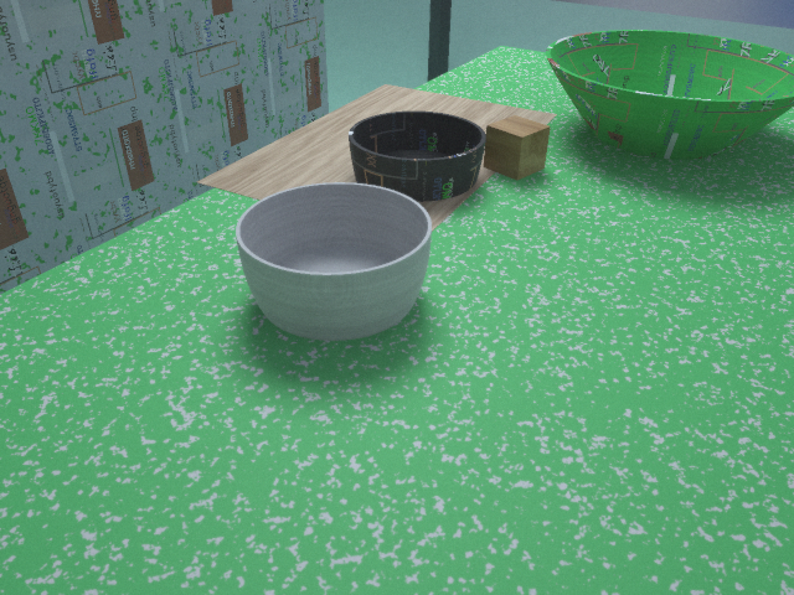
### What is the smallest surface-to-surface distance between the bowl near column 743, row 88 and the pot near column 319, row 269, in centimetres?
About 24 centimetres.

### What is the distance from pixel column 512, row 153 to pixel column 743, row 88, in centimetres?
About 29 centimetres.

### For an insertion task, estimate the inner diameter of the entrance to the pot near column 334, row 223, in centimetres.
About 11 centimetres.

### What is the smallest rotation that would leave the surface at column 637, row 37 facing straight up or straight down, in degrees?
About 54 deg.

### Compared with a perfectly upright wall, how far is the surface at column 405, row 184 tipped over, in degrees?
About 8 deg.

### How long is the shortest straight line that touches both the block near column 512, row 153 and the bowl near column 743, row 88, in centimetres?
About 5 centimetres.

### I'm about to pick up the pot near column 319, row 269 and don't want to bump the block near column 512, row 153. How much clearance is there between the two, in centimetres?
About 16 centimetres.

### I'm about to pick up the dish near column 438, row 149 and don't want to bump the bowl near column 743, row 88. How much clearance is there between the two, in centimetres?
About 9 centimetres.

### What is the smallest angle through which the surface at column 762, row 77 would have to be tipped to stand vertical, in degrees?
About 37 deg.

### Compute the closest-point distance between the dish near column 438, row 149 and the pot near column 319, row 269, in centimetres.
About 8 centimetres.

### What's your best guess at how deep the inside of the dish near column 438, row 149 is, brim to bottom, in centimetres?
About 3 centimetres.

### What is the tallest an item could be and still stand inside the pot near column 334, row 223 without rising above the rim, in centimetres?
About 4 centimetres.

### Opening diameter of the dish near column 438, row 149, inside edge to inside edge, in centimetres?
About 11 centimetres.

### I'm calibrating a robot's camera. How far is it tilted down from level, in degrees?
About 34 deg.

